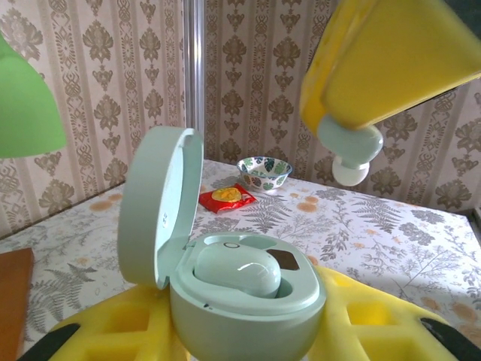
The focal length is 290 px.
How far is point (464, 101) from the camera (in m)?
0.585
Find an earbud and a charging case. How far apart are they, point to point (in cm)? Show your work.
Earbud: pixel (246, 268), depth ≈ 6.7 cm
Charging case: pixel (222, 323), depth ≈ 5.7 cm
Gap across the image ≈ 0.9 cm
Depth gap = 6.7 − 5.7 = 1.0 cm
Straight-line distance = √(gap across the image² + depth gap²) = √(0.9² + 1.0²) = 1.3 cm
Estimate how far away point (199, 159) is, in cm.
9.5
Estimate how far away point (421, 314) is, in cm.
6.1
